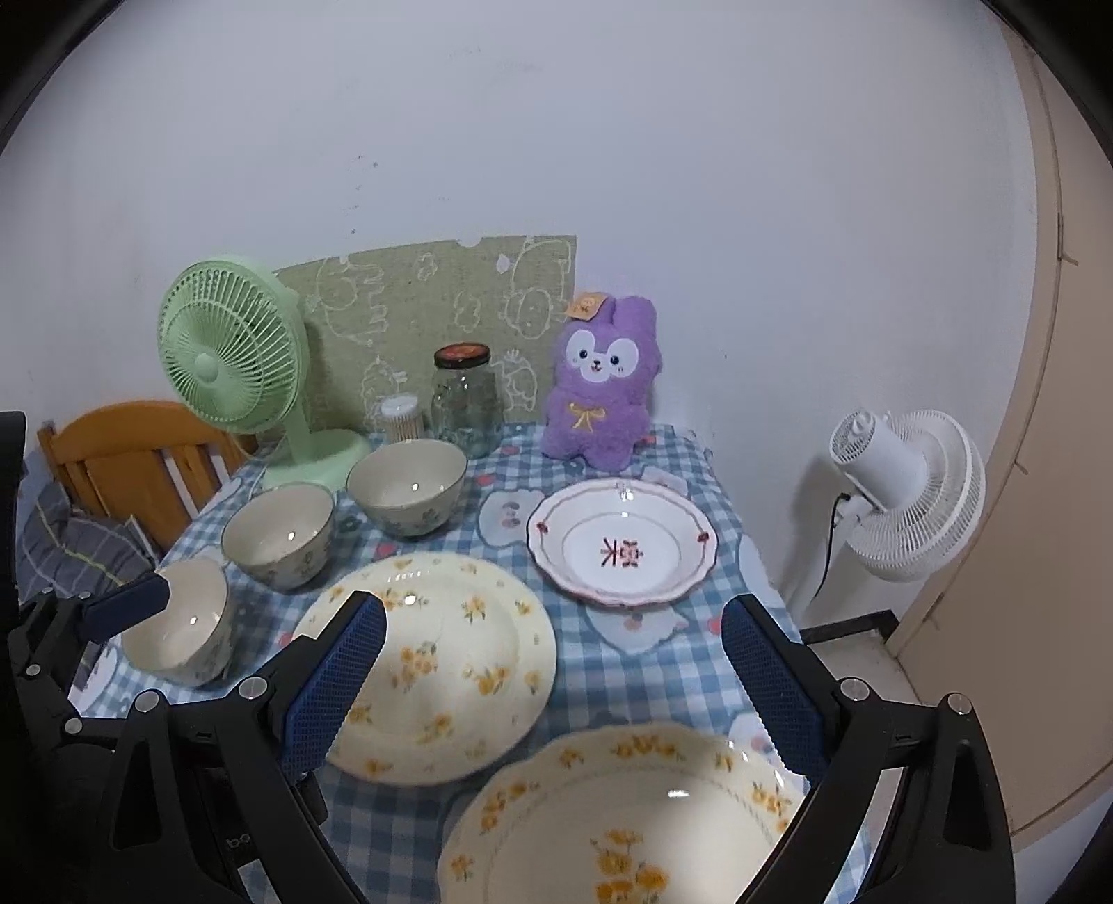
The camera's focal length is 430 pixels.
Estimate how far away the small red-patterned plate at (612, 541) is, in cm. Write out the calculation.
Physical size ≈ 17.1 cm
Opposite edges: (528, 531), (715, 554)
Size in pixels = √((715 − 528)² + (554 − 531)²) = 188 px
Distance from the camera = focal length × physical size ÷ size in pixels = 430 × 17.1 ÷ 188 = 39.1 cm
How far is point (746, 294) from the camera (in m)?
0.528
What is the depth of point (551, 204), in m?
0.466
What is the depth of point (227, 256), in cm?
29.2
